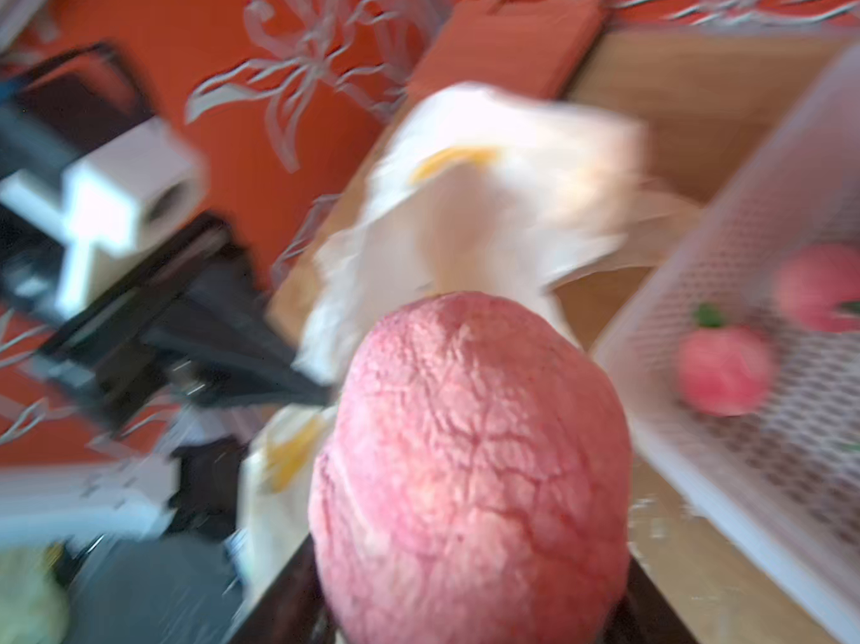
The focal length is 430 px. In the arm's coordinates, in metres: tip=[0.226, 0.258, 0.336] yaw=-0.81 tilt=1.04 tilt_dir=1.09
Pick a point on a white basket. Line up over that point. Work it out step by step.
White basket: pixel (842, 386)
Where the gripper would land: (465, 539)
Offset right in the image: about 0.150 m
Offset up in the image: about 0.099 m
Image right, in the arm's axes = (cos(yaw), sin(yaw)) = (cos(-0.81), sin(-0.81)) = (0.689, -0.724)
Image up, in the arm's axes = (-sin(yaw), cos(yaw)) = (0.724, 0.689)
Move = offset right * image right + offset up * image up = 0.150 * (0.689, -0.724) + 0.099 * (0.724, 0.689) = (0.175, -0.040) m
Goal = tip + move = (0.226, 0.258) + (0.175, -0.040) = (0.401, 0.218) m
Length of the move = sqrt(0.175^2 + (-0.040)^2) = 0.180 m
Lined up before the move (within 0.02 m)? 0.180 >= 0.02, so no
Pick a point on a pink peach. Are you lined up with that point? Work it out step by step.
Pink peach: pixel (473, 484)
Where the gripper would land: (465, 539)
Offset right in the image: about 0.020 m
Offset up in the image: about 0.006 m
Image right, in the arm's axes = (cos(yaw), sin(yaw)) = (cos(-0.81), sin(-0.81)) = (0.689, -0.724)
Image up, in the arm's axes = (-sin(yaw), cos(yaw)) = (0.724, 0.689)
Move = offset right * image right + offset up * image up = 0.020 * (0.689, -0.724) + 0.006 * (0.724, 0.689) = (0.018, -0.010) m
Goal = tip + move = (0.226, 0.258) + (0.018, -0.010) = (0.244, 0.248) m
Length of the move = sqrt(0.018^2 + (-0.010)^2) = 0.021 m
Lined up (within 0.02 m)? 0.021 >= 0.02, so no
